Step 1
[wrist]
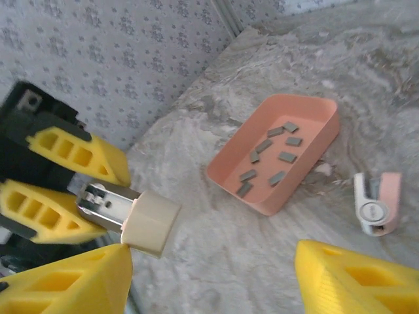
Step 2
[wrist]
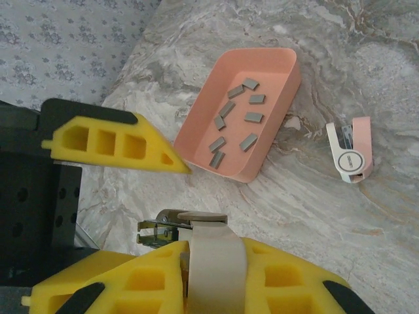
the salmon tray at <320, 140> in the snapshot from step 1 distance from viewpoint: 32.9 cm.
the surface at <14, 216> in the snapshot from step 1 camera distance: 14.9 cm.
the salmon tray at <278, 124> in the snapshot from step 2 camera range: 32.3 cm.
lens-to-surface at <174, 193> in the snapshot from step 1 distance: 47.8 cm.
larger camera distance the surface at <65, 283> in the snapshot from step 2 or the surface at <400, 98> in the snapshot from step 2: The surface at <400, 98> in the snapshot from step 2.
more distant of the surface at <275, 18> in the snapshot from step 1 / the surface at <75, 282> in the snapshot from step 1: The surface at <275, 18> in the snapshot from step 1.
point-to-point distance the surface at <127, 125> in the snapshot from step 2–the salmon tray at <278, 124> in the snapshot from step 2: 24.1 cm.
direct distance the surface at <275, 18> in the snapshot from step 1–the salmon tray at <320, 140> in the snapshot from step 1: 56.6 cm.
